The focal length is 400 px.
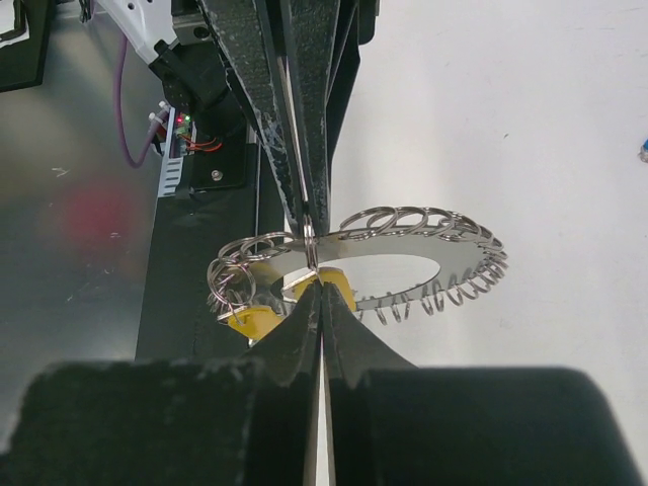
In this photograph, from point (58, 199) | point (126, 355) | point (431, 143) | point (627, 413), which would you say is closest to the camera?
point (627, 413)

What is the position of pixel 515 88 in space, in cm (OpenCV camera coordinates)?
(24.1, -20.2, 49.5)

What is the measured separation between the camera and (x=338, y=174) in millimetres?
483

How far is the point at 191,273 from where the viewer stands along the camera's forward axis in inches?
17.97

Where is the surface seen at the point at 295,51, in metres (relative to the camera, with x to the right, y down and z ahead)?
(-0.008, -0.053, 0.105)

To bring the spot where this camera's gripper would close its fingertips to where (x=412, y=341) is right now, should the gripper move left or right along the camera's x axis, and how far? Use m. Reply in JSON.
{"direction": "right", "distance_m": 0.091}

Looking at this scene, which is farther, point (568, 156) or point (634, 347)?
point (568, 156)

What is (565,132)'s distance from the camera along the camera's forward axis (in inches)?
18.31

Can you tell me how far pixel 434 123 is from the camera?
49.2 centimetres

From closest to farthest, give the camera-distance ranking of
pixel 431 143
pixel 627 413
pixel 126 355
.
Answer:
pixel 627 413, pixel 126 355, pixel 431 143

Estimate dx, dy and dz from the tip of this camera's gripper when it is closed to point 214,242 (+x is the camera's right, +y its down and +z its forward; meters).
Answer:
(-0.130, -0.024, 0.318)

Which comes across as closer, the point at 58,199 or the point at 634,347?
the point at 634,347

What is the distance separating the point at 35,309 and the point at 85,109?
29.3 centimetres

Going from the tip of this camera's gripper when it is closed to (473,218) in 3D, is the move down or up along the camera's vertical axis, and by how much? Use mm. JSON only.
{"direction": "up", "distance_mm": 51}

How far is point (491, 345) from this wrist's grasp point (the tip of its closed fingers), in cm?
30.7

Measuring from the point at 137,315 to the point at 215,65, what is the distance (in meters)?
0.287

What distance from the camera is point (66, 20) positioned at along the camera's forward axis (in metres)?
0.643

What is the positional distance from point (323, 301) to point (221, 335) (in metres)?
0.331

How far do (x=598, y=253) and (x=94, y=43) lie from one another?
29.90 inches

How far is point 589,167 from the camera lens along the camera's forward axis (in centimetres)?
44.5

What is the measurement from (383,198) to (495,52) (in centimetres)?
26.2

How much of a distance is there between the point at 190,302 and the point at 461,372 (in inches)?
17.51

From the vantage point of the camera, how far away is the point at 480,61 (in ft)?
1.694

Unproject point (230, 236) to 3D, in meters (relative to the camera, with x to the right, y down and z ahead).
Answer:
(-0.112, -0.014, 0.468)

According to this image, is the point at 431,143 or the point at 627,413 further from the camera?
the point at 431,143

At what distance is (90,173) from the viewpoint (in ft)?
1.732

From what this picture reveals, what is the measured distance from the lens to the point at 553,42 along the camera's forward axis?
51.2 centimetres
